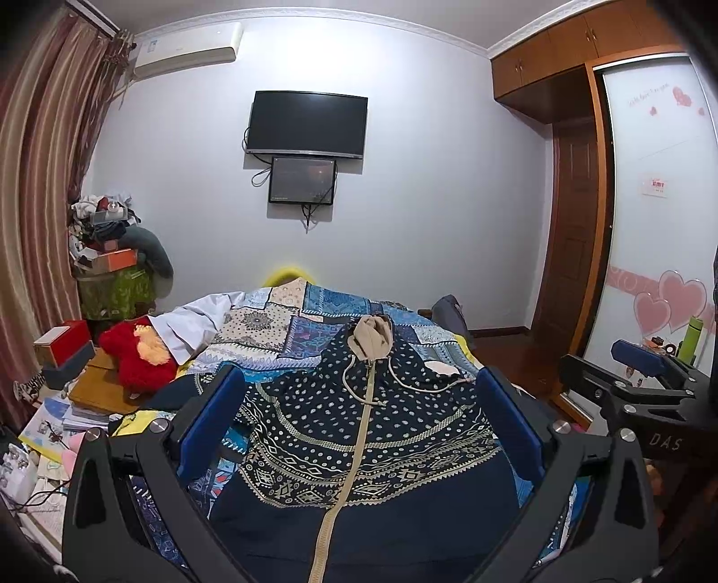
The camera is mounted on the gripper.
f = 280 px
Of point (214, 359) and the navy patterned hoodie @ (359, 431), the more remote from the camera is point (214, 359).
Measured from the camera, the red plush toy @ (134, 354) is 51.5 cm away.
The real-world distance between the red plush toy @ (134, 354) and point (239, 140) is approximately 149.1 cm.
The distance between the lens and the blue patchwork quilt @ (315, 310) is 100.6 cm.
